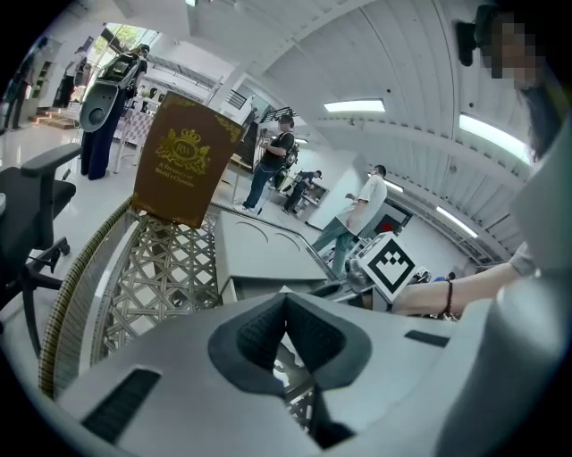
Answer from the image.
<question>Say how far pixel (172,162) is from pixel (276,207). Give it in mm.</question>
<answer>3721 mm.</answer>
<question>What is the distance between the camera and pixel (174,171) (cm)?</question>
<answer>18.9 cm.</answer>
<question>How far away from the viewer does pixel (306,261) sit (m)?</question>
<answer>0.326 m.</answer>
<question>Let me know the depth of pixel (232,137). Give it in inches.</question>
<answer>7.8 in.</answer>
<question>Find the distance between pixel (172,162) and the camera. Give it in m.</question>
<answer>0.180 m.</answer>
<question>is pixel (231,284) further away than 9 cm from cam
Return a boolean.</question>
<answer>True</answer>
